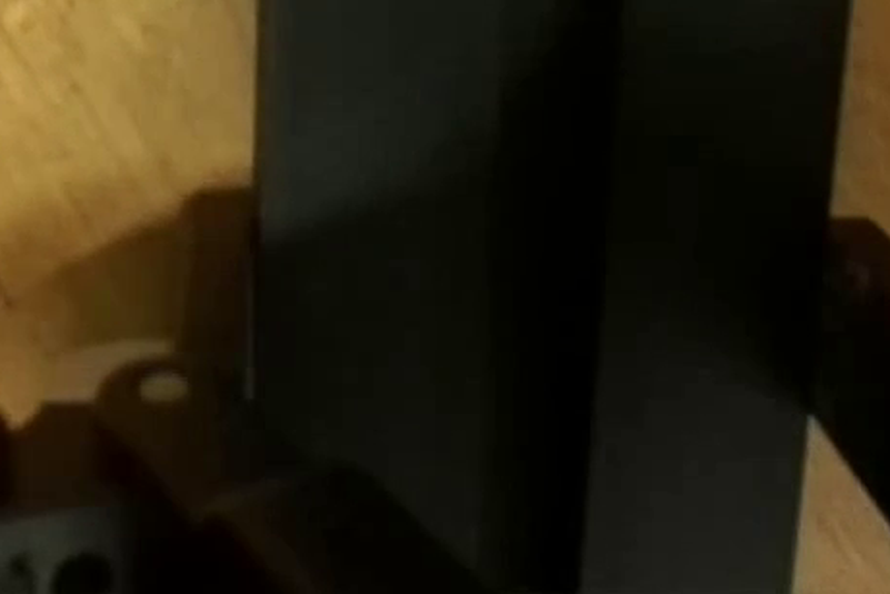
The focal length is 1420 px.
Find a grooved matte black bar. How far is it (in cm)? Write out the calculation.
Location: (424, 314)
Edges: (255, 175), (595, 185)
Apparent size = sqrt((595 - 255)**2 + (185 - 175)**2) = 340 px
Physical size ~ 3.8 cm
Depth = focal length * physical size / apparent size = 1420 * 3.8 / 340 = 15.9 cm
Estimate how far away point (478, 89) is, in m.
0.150
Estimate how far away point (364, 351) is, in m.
0.153
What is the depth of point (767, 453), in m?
0.160
